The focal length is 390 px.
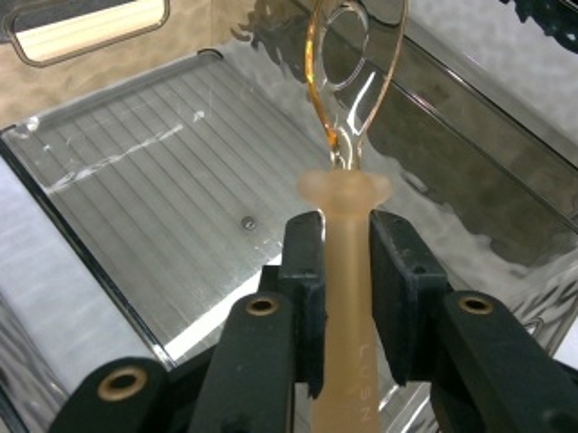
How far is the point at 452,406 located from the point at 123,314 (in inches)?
6.19

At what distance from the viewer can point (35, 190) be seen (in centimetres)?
20.2

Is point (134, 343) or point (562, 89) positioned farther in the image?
point (562, 89)

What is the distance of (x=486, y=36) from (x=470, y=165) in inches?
7.82

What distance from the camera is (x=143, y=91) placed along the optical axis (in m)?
0.255

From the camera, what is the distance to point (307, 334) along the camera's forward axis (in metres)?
0.075

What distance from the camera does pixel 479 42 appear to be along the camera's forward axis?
0.318 m

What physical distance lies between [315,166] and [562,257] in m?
0.141

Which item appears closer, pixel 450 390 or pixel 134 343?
pixel 450 390

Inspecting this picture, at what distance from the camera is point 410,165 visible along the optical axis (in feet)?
0.677

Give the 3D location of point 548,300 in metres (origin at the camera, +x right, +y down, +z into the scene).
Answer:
(0.112, 0.036, 0.162)

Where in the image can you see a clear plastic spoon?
(347, 237)

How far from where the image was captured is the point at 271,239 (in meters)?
0.215

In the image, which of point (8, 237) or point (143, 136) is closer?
point (8, 237)

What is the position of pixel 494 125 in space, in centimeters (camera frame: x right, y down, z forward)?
(10.4, -4.6, 19.2)

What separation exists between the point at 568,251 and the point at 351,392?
13.2cm

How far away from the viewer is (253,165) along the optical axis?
23.9 cm

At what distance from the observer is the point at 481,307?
6.9 cm
